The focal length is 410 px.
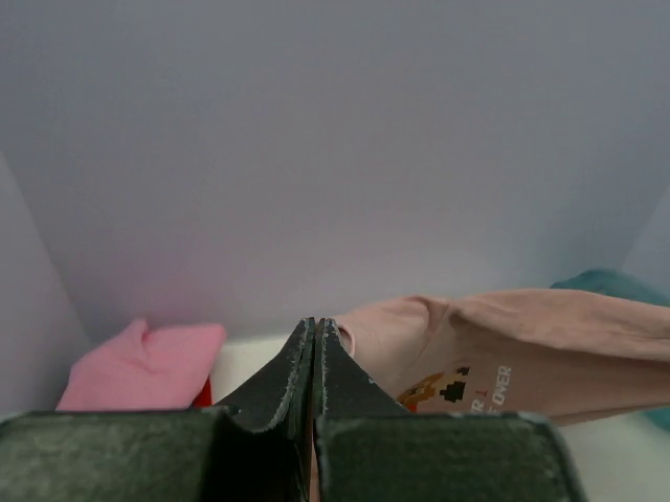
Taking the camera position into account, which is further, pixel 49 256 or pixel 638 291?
pixel 638 291

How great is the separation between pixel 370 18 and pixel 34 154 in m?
0.498

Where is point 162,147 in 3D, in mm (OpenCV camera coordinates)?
(-261, -155, 592)

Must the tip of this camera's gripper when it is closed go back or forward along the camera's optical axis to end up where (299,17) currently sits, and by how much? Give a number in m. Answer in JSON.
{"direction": "forward", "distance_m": 0.379}

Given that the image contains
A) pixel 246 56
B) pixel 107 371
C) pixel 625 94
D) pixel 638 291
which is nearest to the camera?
pixel 246 56

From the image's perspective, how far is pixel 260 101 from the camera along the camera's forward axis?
0.582 meters

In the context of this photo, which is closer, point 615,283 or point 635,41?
point 635,41

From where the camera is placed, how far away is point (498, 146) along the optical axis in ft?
2.341

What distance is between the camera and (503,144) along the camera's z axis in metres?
0.713

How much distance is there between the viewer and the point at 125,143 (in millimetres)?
577

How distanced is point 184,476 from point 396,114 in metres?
0.658

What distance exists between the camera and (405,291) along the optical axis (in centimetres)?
87.5

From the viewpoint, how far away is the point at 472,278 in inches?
35.35

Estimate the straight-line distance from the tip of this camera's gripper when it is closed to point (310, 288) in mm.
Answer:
668

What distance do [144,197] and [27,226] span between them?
0.173m

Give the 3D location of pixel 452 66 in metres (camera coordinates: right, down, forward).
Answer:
(0.167, -0.283, 0.610)

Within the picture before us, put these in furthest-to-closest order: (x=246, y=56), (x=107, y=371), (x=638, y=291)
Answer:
(x=638, y=291)
(x=107, y=371)
(x=246, y=56)

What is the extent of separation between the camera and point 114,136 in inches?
22.39

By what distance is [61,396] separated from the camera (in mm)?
654

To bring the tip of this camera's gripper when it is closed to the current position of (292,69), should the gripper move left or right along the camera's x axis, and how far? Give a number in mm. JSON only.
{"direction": "left", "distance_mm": 60}

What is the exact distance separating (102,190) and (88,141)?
76mm

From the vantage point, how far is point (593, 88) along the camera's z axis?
0.682 m

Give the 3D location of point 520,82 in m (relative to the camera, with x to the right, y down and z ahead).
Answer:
(0.286, -0.276, 0.647)

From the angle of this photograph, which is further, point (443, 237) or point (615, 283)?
point (615, 283)

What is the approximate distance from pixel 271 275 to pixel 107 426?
0.750 m

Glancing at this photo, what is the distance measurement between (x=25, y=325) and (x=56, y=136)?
0.272 metres

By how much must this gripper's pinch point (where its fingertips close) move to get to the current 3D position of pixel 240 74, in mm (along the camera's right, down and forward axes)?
(-131, -270, 407)
